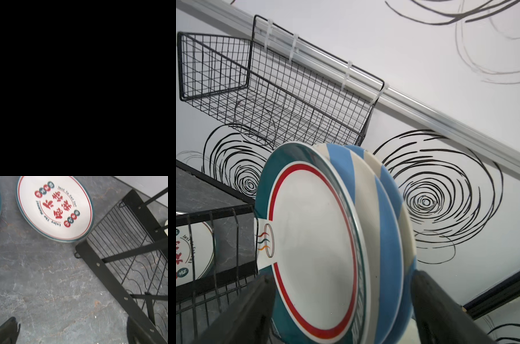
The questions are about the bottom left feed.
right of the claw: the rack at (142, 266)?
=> Yes
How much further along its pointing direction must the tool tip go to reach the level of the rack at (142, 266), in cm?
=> 24.8 centimeters ahead.
